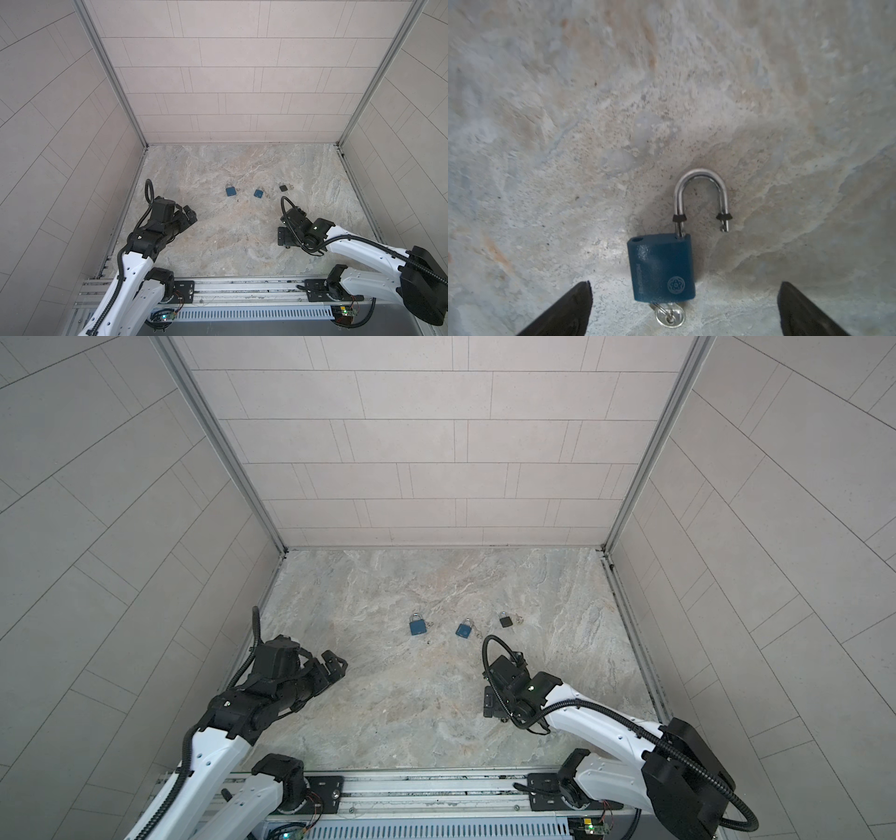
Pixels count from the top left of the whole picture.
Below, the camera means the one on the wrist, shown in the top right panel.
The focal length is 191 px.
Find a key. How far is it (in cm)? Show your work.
Pixel: (669, 316)
Endpoints: (655, 316), (685, 315)
Size in the image = sqrt((685 - 655)^2 + (316 - 315)^2) = 30 px
Real size: about 2.0 cm
Distance from the camera = focal length * real size / size in the image = 191 * 2.0 / 30 = 12.7 cm
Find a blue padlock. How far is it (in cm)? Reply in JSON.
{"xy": [661, 266], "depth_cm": 10.9}
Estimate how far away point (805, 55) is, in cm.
10.0
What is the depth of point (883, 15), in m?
0.095
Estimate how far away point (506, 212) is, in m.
0.129
